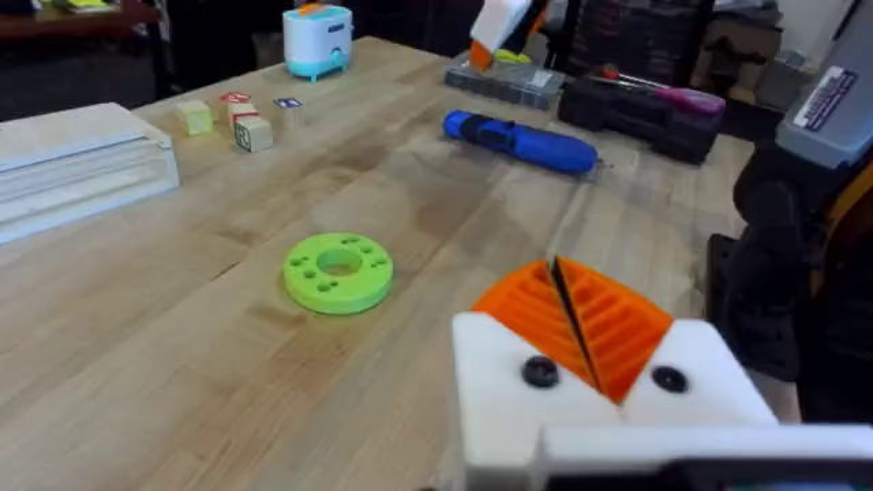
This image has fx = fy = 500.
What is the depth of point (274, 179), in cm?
54.0
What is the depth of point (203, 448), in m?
0.289
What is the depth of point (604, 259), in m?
0.502
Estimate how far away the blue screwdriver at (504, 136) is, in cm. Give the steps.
Physical size ≈ 20.3 cm
Edges: (445, 120), (595, 163)
Size in the image = √((595 − 445)² + (163 − 120)²) = 156 px
Distance = focal length × physical size ÷ size in the image = 500 × 20.3 ÷ 156 = 65.1 cm
